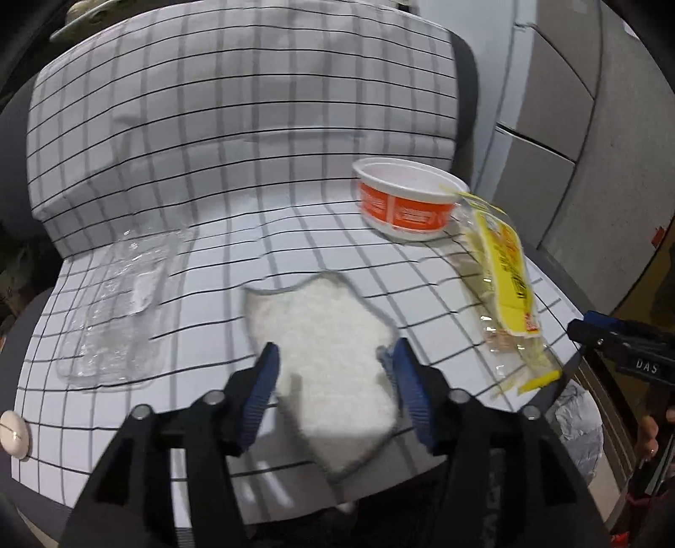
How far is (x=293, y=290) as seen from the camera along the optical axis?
22.2 cm

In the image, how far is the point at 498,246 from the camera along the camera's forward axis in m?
0.20

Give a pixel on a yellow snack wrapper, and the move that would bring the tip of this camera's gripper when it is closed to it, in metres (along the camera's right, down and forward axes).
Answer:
(504, 287), offset (0.134, -0.033, 0.046)

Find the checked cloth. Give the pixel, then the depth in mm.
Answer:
(236,139), 274 mm

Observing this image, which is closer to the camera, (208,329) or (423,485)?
(423,485)

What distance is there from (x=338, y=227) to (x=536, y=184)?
60.1cm

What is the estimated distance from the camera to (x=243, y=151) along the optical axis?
0.29m

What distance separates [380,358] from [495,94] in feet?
1.91

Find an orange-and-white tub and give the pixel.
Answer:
(407, 205)

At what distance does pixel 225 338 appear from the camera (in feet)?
0.59

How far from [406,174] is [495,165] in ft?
0.91

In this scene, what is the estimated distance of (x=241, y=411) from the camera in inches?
2.82

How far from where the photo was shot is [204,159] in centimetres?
26.8

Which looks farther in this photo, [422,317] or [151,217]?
[151,217]

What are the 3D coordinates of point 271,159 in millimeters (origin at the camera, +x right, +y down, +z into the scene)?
(-87, -168, 311)

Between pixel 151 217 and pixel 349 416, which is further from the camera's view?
pixel 151 217

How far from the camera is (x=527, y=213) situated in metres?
0.58

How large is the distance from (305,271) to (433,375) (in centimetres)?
17.6

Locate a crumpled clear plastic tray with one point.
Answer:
(118, 307)

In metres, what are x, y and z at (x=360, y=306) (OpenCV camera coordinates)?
(0.021, 0.019, 0.220)

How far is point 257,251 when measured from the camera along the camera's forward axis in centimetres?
26.5
